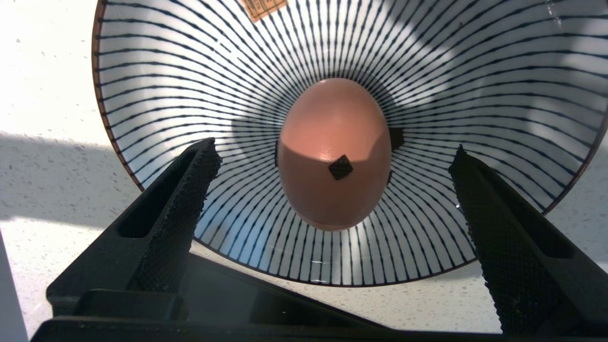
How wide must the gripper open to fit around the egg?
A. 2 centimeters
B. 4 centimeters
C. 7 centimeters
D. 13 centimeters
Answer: B
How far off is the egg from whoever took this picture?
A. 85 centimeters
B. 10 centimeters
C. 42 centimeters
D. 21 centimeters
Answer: B
